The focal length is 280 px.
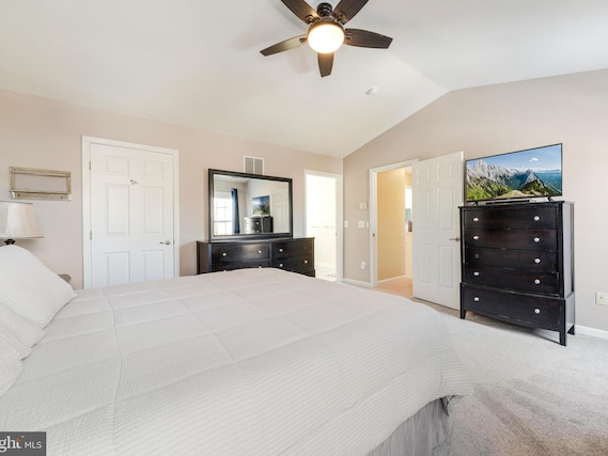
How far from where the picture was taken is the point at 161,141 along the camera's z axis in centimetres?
351

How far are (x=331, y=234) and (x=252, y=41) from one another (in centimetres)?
449

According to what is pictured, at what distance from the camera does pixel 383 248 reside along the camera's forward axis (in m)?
5.18

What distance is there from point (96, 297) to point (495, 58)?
383cm

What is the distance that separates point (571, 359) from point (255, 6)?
12.5 ft

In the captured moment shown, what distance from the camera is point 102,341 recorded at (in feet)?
3.45

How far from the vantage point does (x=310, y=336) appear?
1.07m

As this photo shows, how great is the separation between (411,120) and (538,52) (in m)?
1.79

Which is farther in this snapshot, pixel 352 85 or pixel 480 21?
pixel 352 85

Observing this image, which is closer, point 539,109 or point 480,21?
point 480,21

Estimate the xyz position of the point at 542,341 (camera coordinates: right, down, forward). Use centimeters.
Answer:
(225, 107, 257)

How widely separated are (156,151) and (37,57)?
1217 mm

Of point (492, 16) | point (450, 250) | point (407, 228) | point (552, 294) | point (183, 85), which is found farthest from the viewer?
point (407, 228)

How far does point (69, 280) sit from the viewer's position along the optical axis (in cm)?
270

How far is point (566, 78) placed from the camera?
2771 millimetres

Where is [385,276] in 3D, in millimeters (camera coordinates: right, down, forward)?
(1537, 907, 5233)

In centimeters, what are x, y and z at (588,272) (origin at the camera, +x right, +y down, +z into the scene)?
(284, 45, 270)

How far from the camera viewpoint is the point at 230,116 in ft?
11.8

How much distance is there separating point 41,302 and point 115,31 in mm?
2182

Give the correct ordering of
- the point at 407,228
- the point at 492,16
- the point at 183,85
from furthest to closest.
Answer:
the point at 407,228
the point at 183,85
the point at 492,16

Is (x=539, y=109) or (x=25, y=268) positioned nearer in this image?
(x=25, y=268)

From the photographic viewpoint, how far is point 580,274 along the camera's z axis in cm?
274

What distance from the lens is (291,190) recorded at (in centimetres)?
458
